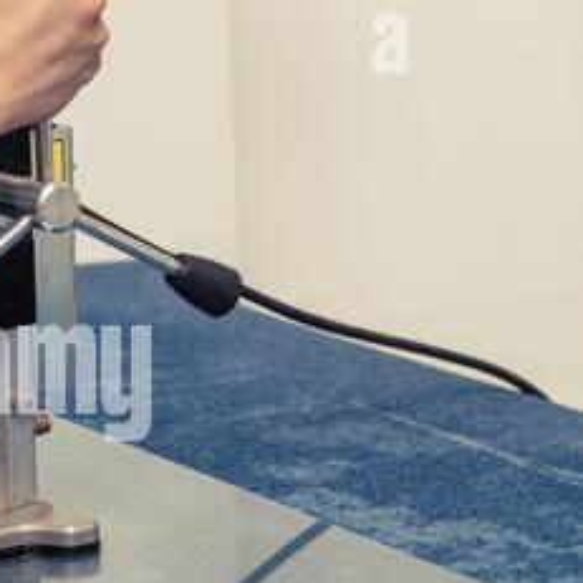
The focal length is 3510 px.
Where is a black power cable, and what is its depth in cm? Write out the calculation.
Pixel: (331, 324)
Endpoints: (84, 213), (548, 400)
Span in the image = √((548 - 84)² + (400 - 213)²) = 500 px
Real span ≈ 39.3 cm
Distance from the camera = focal length × real span / span in the image = 3510 × 39.3 / 500 = 275.9 cm
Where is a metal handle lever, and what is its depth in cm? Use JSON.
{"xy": [16, 228], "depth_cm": 214.9}
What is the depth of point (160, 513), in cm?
242.6
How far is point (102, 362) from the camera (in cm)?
290.1
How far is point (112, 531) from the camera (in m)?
2.392
